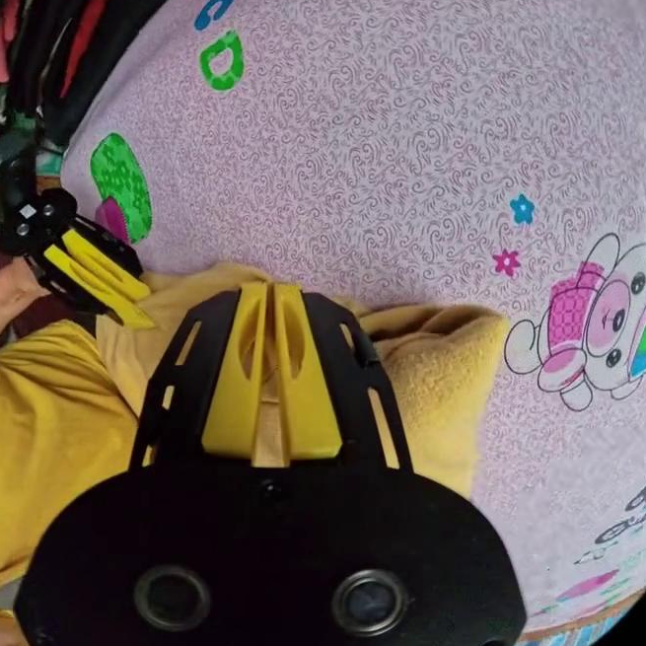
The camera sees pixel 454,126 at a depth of 12.3 centimetres.
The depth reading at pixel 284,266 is 21.0 centimetres.
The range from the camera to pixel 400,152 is 14.1 centimetres.
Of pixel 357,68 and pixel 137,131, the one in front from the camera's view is pixel 357,68.
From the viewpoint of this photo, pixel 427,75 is 11.2 centimetres away.
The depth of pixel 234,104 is 15.6 centimetres.
